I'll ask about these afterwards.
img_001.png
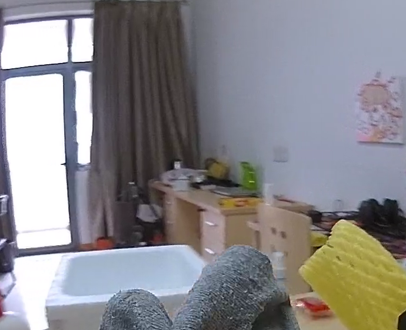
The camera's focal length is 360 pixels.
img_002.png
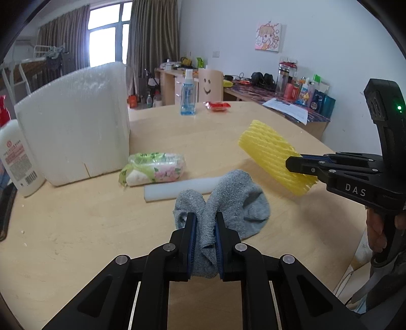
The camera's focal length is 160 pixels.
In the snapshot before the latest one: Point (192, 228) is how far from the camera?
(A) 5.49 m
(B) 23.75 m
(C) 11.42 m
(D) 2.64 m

D

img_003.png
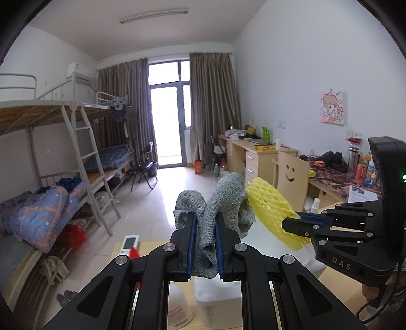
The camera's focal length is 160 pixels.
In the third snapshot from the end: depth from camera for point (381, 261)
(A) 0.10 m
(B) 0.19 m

B

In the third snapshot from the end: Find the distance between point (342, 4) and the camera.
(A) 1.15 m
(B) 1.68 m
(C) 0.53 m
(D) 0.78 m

B

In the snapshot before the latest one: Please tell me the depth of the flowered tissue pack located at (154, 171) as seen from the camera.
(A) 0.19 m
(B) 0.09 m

A

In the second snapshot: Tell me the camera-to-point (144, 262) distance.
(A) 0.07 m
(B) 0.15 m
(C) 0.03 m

A

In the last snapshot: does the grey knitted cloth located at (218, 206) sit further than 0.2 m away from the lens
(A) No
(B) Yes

A

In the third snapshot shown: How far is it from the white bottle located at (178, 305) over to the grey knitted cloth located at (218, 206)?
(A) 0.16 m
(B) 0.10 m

A

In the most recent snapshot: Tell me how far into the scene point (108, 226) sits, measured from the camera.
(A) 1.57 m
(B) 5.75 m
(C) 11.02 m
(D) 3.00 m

A

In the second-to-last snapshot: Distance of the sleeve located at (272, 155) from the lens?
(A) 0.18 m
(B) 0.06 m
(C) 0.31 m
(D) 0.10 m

A

